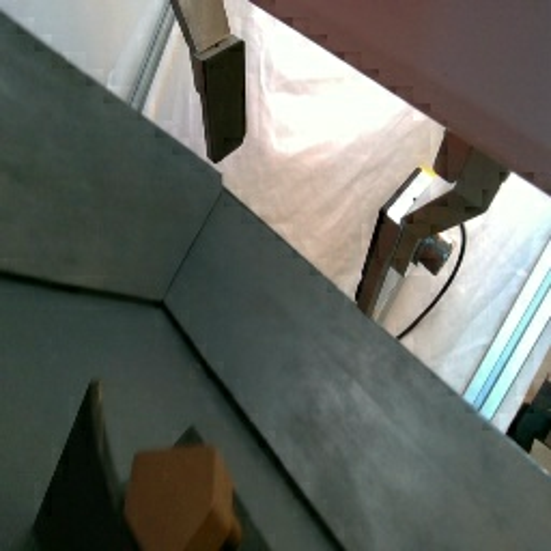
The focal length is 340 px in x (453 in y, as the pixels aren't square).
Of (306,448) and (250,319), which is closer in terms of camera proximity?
(306,448)

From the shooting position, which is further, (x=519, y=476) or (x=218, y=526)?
(x=519, y=476)

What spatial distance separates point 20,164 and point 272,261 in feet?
1.059

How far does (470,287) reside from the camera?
19.37 inches

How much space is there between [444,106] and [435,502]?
357 millimetres

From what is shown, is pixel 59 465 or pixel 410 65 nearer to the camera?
pixel 410 65

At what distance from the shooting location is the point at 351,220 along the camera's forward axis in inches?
23.26

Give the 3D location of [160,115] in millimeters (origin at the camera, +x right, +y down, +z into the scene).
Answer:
(-296, -332, 912)

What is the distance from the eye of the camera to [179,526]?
139 mm

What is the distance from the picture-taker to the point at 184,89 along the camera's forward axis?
0.889 m

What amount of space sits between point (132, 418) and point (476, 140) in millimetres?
298

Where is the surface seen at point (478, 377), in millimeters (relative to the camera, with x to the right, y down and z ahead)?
(280, 100, 446)

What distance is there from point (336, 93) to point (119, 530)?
0.654 metres

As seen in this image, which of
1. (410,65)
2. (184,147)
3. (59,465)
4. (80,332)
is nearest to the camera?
(410,65)

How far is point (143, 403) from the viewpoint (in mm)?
314

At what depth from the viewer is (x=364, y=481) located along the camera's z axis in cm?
34.7

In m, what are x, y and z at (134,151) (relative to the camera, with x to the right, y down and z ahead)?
(-0.186, -0.131, 0.464)

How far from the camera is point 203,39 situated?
125 mm

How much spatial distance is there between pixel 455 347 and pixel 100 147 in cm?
52.6

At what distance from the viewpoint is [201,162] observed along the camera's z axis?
582 mm

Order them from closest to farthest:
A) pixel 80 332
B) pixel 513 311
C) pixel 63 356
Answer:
pixel 63 356
pixel 80 332
pixel 513 311

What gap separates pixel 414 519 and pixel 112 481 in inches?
11.55

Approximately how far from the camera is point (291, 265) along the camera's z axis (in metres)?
0.517
